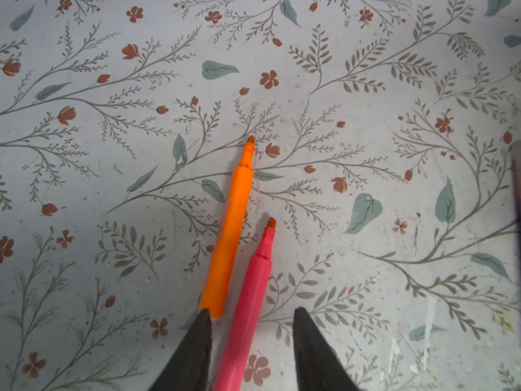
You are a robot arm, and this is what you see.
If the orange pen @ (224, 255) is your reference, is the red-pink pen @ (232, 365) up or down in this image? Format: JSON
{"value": "down"}

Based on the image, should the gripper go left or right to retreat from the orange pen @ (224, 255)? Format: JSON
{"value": "right"}

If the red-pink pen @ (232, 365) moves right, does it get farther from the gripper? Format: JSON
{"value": false}

